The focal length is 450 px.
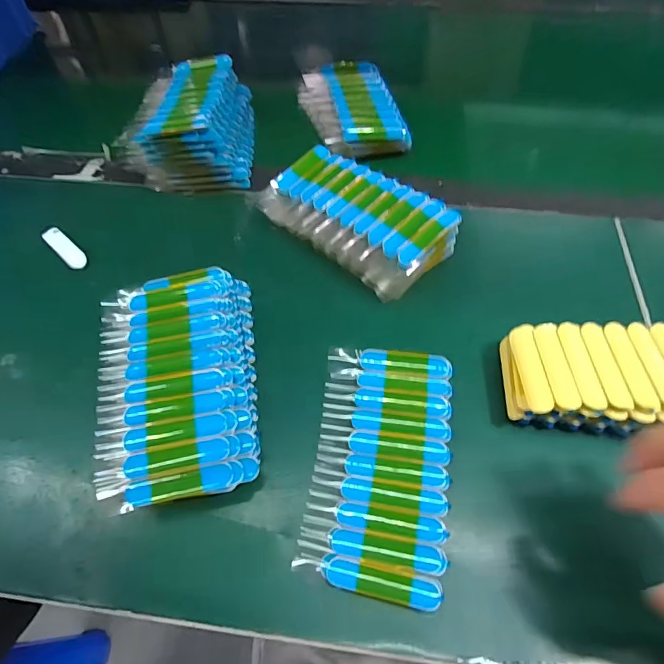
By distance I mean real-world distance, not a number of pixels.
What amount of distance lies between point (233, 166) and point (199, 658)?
98.5 centimetres

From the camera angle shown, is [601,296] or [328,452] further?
[601,296]

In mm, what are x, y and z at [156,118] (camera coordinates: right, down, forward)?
(-165, -200, 423)

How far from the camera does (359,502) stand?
27.3 cm

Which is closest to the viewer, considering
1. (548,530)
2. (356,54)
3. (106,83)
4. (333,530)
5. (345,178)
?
(333,530)

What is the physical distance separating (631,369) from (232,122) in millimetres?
407

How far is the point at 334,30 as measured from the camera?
4.517 ft

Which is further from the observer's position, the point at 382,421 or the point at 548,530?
the point at 548,530

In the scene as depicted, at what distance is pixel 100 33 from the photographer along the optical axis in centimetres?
80.3

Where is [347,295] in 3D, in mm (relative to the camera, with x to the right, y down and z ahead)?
(14, -33, 407)

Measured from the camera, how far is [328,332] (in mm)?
397

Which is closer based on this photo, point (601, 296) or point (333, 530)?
point (333, 530)

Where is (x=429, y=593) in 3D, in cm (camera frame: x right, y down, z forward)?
(5.3, 14.1, 24.3)

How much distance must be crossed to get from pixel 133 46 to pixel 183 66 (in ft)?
1.56

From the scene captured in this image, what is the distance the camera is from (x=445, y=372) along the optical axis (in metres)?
0.32

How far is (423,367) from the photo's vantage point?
0.32 m

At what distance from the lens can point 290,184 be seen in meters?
0.40

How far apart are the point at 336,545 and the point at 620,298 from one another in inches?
13.04

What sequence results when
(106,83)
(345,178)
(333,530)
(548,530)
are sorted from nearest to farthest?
(333,530) → (548,530) → (345,178) → (106,83)

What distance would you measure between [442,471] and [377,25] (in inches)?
59.36

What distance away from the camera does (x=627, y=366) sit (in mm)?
284

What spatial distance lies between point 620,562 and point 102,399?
0.37 m

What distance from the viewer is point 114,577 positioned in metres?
0.26
